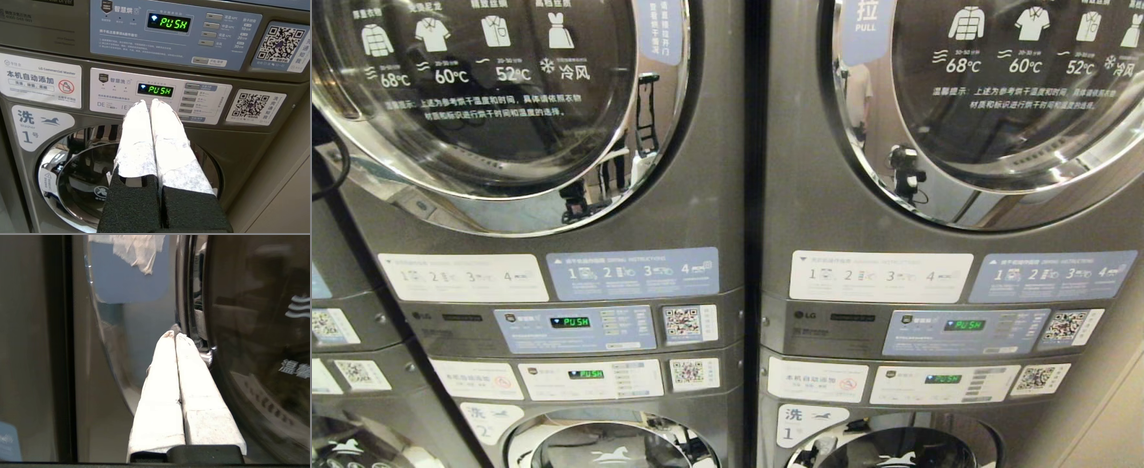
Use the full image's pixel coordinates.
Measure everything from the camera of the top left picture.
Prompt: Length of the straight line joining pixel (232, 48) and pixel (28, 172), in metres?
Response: approx. 0.619 m

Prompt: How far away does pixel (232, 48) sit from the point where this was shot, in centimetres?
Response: approx. 46.0 cm

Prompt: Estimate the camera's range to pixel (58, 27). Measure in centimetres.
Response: approx. 42.6 cm

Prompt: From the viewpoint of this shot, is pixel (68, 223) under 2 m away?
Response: yes

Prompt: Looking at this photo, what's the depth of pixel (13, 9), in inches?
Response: approx. 16.1 in

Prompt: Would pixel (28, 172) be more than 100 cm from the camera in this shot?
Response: no

